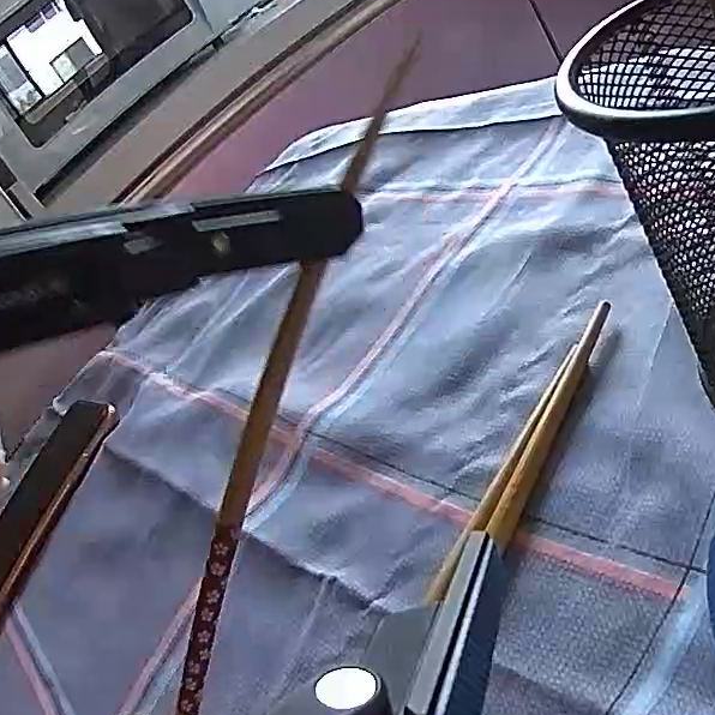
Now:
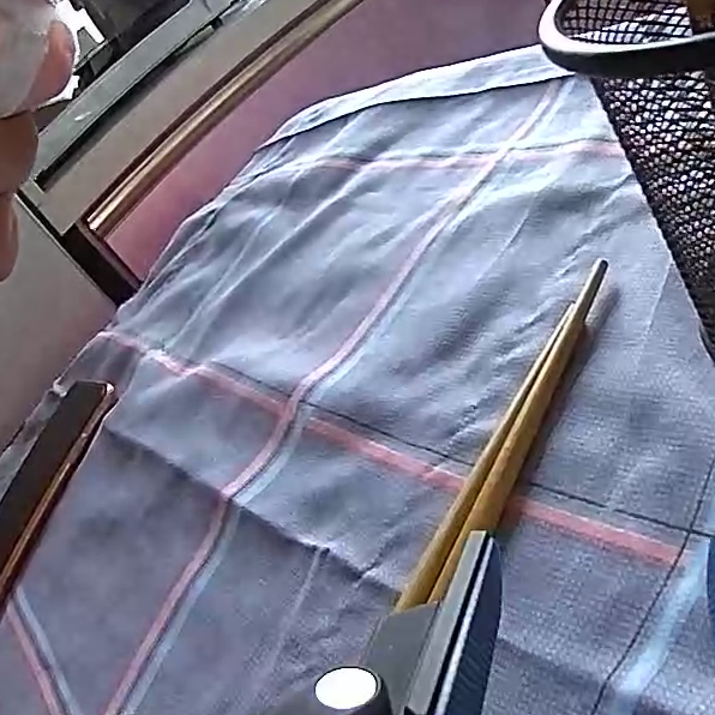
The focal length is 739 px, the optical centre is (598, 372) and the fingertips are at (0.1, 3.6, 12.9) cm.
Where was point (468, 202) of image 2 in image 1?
[472, 238]
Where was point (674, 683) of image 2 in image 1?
[674, 712]
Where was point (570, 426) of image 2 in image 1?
[573, 464]
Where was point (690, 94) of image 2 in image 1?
[695, 151]
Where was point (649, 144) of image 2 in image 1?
[655, 199]
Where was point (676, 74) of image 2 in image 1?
[687, 142]
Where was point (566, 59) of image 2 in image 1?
[583, 120]
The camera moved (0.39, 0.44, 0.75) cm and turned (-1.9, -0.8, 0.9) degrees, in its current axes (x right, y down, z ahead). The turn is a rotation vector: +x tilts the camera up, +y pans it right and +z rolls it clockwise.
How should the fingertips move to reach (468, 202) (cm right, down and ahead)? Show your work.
Match in image 1: (472, 238)
Lens distortion: too large to triangulate
Estimated depth ≈ 31.1 cm
Right of the camera ≈ -5.7 cm
Down from the camera ≈ -7.4 cm
Offset = (right, down, depth) - fingertips = (-5.7, -7.4, 31.1) - (0.1, 3.6, 12.9) = (-5.8, -11.0, 18.2) cm
Between the fingers? no
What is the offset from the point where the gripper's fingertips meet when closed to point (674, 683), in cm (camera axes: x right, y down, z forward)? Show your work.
Match in image 1: (674, 712)
Lens distortion: too large to triangulate
Estimated depth ≈ 14.3 cm
Right of the camera ≈ 1.6 cm
Down from the camera ≈ 6.5 cm
Offset = (right, down, depth) - fingertips = (1.6, 6.5, 14.3) - (0.1, 3.6, 12.9) = (1.5, 2.9, 1.4) cm
Between the fingers? no
